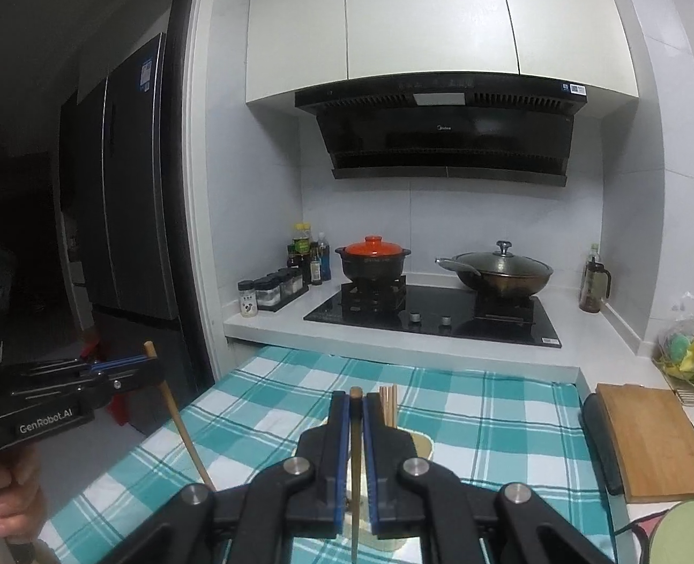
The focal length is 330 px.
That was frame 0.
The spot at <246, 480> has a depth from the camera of 450 millimeters.
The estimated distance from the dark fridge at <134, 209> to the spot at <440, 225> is 1138 millimeters.
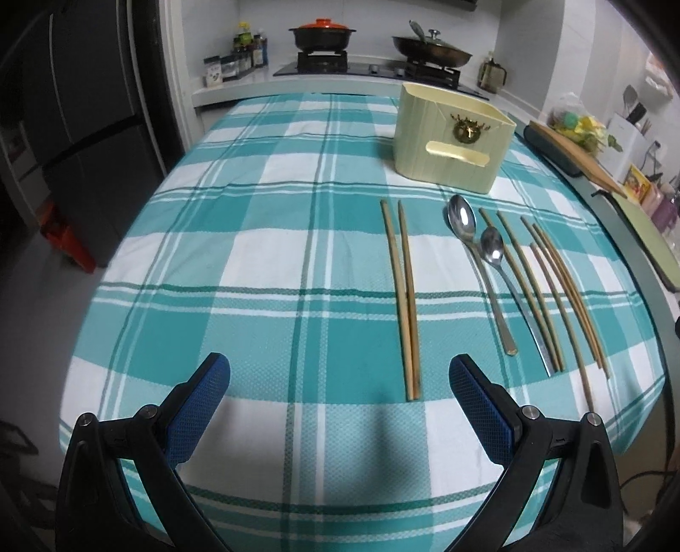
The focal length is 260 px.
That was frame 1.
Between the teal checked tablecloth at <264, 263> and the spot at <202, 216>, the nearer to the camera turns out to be the teal checked tablecloth at <264, 263>.
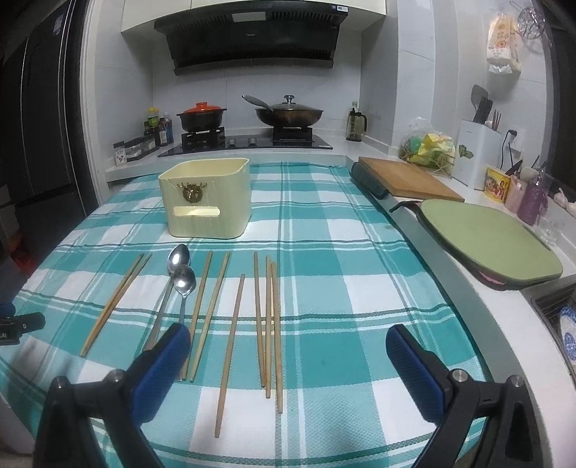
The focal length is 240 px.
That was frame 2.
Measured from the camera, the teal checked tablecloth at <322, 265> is 368 millimeters away.
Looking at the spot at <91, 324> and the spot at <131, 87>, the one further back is the spot at <131, 87>.
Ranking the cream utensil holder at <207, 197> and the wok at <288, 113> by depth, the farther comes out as the wok.
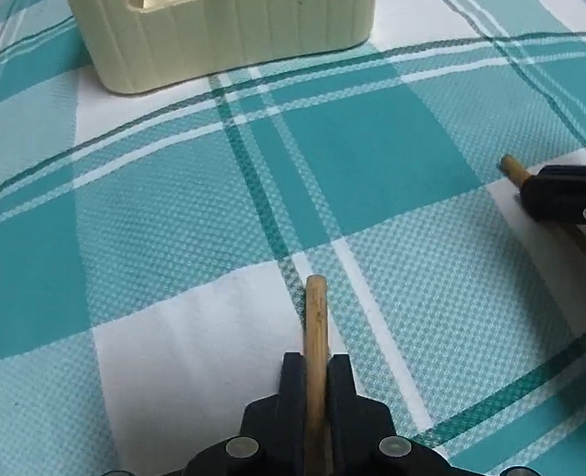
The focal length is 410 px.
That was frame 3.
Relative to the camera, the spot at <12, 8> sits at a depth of 297 millimeters.
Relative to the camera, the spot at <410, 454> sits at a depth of 73 millimeters.
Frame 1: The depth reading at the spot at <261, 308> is 213 millimeters.
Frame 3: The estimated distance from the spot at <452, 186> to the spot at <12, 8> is 437 millimeters.
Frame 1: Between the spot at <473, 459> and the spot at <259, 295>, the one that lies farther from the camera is the spot at <259, 295>.
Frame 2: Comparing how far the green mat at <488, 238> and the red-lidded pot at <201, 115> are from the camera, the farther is the red-lidded pot.
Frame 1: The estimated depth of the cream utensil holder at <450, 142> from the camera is 287 millimeters.
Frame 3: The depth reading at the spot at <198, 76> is 199 millimeters.
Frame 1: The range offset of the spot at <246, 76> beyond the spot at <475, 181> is 357 millimeters.
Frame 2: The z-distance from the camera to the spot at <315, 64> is 1094 millimeters.
